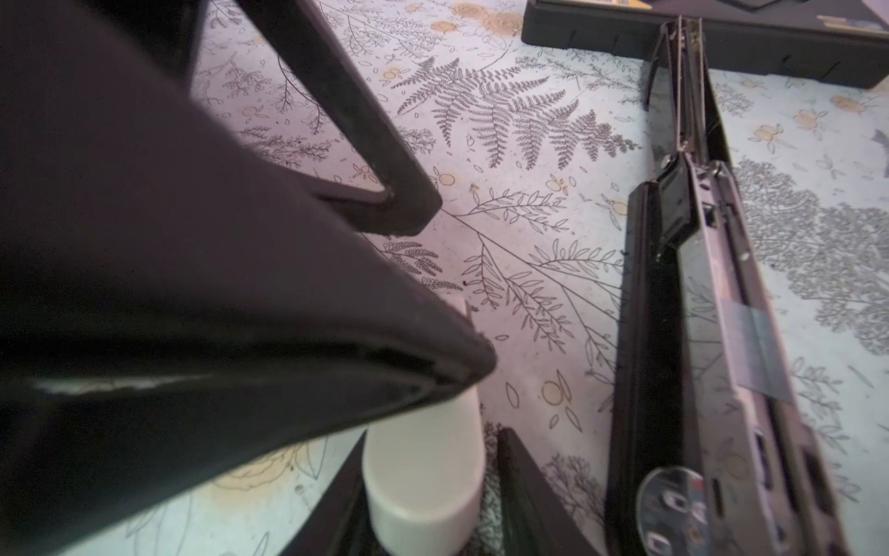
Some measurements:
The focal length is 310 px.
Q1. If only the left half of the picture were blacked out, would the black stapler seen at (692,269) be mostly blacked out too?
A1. no

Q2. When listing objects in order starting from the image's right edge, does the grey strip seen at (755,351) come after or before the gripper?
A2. before

